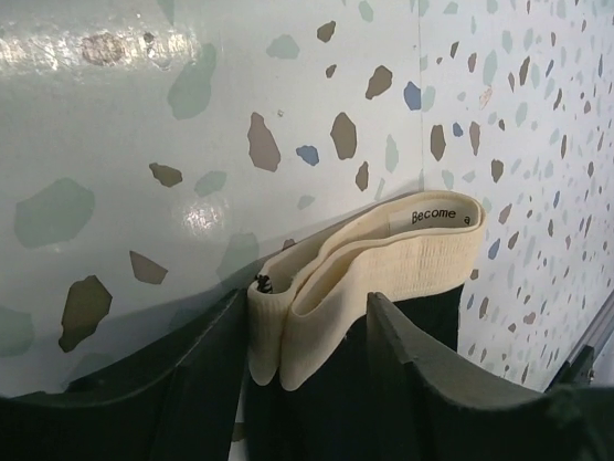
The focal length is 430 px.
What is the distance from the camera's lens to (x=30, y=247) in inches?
4.25

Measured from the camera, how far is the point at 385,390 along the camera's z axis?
0.10 m

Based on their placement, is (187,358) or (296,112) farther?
(296,112)

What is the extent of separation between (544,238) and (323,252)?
283 millimetres

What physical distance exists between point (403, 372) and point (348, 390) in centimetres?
12.0

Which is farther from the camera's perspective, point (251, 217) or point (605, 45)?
point (605, 45)

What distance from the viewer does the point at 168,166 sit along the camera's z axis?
12.7 centimetres

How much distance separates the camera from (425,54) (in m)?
0.20

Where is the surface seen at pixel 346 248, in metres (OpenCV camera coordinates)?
(0.015, 0.007, 0.167)

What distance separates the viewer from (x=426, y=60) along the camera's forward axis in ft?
0.66

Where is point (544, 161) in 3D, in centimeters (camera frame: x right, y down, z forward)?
(18.9, -5.5, 33.1)

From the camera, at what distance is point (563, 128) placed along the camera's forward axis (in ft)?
1.14

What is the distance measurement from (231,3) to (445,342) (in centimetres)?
21.4

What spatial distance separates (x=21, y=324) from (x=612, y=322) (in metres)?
0.76

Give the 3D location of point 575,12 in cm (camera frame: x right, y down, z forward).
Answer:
(20.9, -17.0, 32.0)

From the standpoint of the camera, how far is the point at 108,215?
0.12m

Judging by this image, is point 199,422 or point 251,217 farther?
point 251,217

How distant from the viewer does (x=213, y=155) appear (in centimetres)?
13.7

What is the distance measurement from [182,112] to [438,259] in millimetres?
122

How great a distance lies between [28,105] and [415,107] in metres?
0.16

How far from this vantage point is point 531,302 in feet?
1.22

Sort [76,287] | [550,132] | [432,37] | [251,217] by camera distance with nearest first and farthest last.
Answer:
[76,287] < [251,217] < [432,37] < [550,132]

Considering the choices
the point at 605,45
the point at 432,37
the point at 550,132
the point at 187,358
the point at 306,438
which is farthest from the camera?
the point at 605,45
